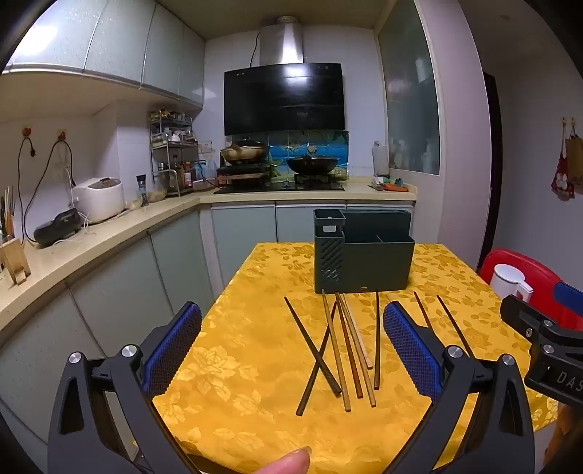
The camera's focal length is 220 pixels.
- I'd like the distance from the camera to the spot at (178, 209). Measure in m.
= 0.956
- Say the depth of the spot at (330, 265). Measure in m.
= 0.435
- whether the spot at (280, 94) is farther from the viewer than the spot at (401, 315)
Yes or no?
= Yes
